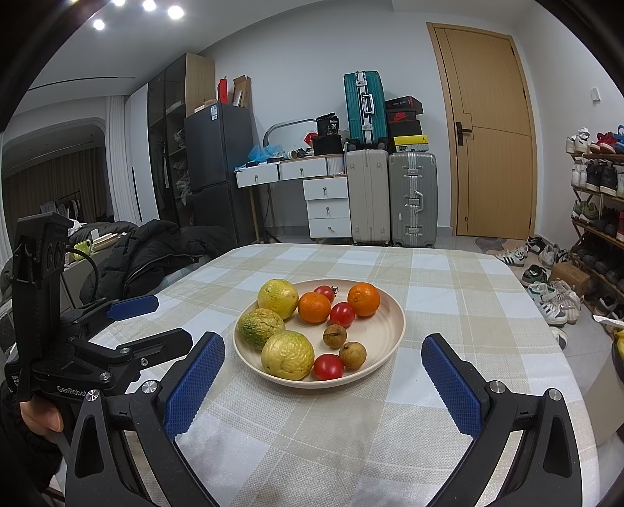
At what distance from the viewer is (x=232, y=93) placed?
210.0cm

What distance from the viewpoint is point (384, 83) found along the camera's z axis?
169.9 cm

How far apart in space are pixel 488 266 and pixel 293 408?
0.441 meters

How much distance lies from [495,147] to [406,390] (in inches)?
97.98

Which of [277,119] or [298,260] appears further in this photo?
[277,119]

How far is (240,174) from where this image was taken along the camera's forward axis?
197.4 cm

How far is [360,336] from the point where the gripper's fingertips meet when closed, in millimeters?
149

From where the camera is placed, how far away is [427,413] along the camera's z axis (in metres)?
0.161

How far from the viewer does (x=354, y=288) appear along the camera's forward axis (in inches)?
11.70

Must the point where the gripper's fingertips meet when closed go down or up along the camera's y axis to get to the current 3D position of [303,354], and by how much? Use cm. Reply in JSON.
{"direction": "down", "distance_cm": 3.8}

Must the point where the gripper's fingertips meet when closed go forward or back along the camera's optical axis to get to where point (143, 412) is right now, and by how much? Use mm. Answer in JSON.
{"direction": "back", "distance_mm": 85}

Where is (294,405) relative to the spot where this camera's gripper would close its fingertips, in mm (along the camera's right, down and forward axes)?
(-27, 84, 58)

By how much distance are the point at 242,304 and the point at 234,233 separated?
2049mm

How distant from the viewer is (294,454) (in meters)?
0.140

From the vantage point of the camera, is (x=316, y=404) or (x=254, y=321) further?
(x=254, y=321)

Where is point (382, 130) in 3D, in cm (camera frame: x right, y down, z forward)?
(44.9, -105.9, 154.8)

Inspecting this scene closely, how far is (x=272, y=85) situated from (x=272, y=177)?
4.047 ft

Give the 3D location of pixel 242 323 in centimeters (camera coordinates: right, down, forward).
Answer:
(-8.8, 5.8, 24.6)

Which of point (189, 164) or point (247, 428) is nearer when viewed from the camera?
point (247, 428)

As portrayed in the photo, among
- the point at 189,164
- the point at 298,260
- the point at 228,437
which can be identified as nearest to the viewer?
the point at 228,437

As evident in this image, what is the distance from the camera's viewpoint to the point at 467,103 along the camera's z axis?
153.0 cm

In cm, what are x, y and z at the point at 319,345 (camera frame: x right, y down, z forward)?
(-0.4, 8.5, 26.0)

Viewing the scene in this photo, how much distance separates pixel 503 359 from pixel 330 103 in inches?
96.93

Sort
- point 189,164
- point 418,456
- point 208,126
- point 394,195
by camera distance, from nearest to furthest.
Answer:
point 418,456, point 394,195, point 208,126, point 189,164

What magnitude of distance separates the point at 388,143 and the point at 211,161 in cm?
166.8

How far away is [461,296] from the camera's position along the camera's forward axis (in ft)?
1.052

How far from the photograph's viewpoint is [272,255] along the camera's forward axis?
57.0 cm
